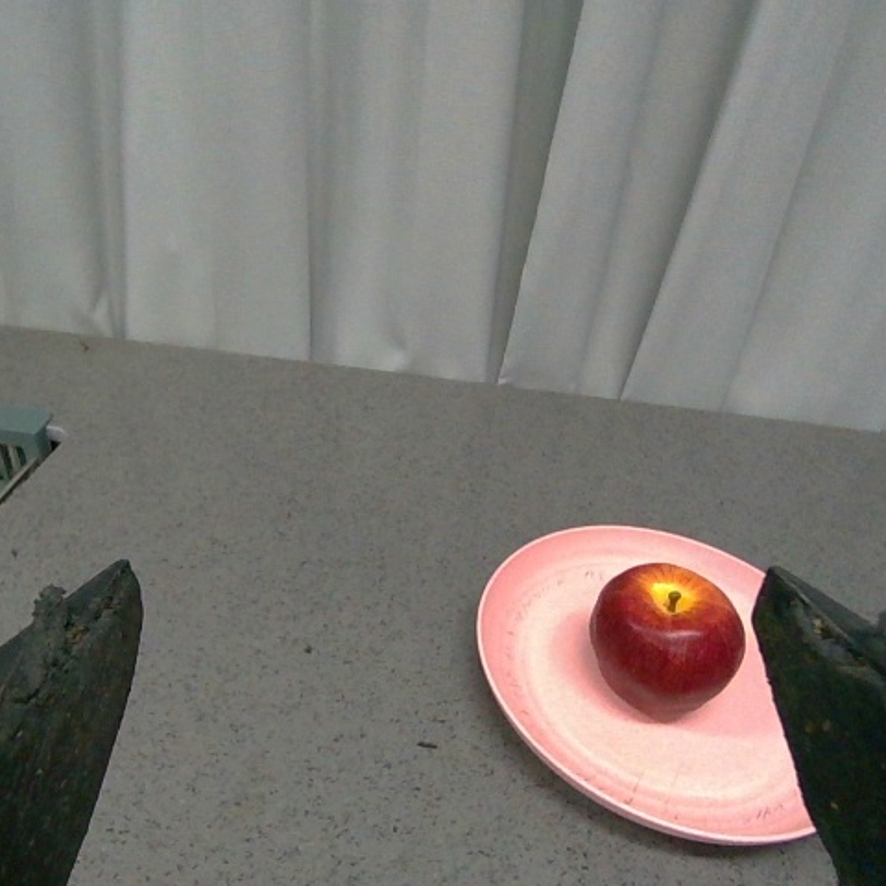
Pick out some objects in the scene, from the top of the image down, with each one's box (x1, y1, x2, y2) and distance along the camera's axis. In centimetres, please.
1. pink plate: [478, 526, 814, 845]; 51.4 cm
2. red apple: [589, 563, 746, 720]; 38.5 cm

